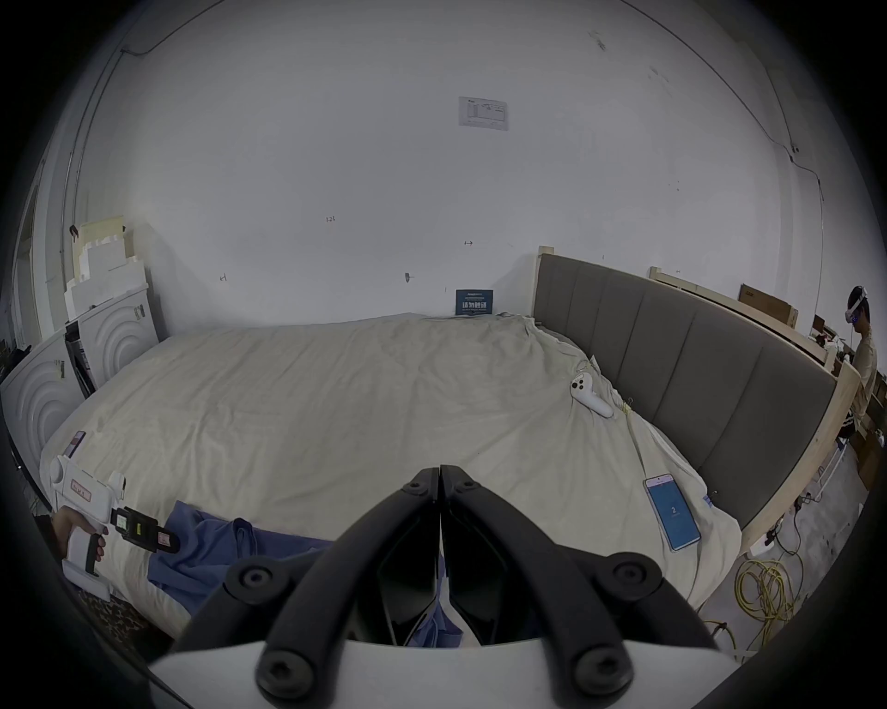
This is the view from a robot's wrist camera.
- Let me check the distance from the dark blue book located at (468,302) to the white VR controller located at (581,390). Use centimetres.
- about 76.9 cm
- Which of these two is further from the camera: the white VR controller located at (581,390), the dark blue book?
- the dark blue book
